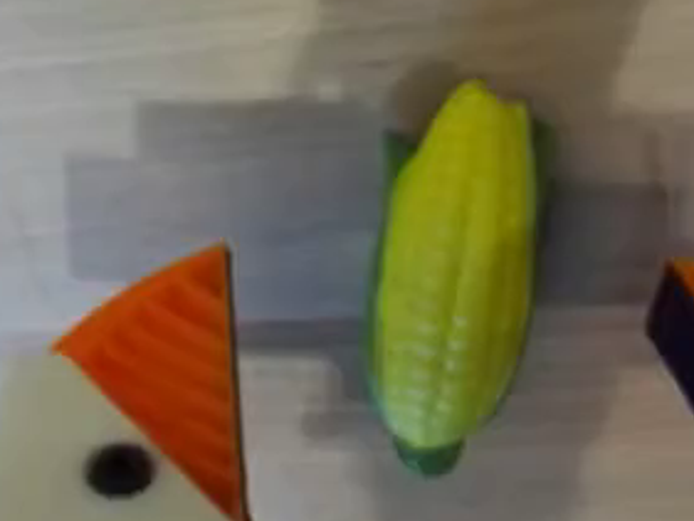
(1) What's the z-distance of the surface at (361, 460) from the camera (centimeters)?
Solution: The depth is 25.3 centimeters.
(2) From this vantage point, how far off is the surface at (665, 179) (centimeters)?
Solution: The camera is 21.5 centimeters from the surface at (665, 179).
(3) Camera-wise, the surface at (480, 196) or the surface at (549, 225), which is closer?
Solution: Closer: the surface at (480, 196)
(4) please estimate depth for the vegetable at (453, 272)
(Unit: centimeters)
Solution: It's about 18.9 centimeters away.
(5) I want to know how far the surface at (623, 383) is from the camera. (Unit: centimeters)
Solution: About 24.5 centimeters from the camera.
(6) How far is the surface at (332, 411) from where the picture was taken (centimeters)?
Solution: 24.3 centimeters, roughly.
(7) Measure the straight-line distance from the vegetable at (453, 272) to the surface at (361, 460). (Unit: centimeters)
Solution: 8.6 centimeters
(8) Where along the depth axis is the surface at (529, 406), counting from the camera (centimeters)?
Solution: Roughly 24.7 centimeters.
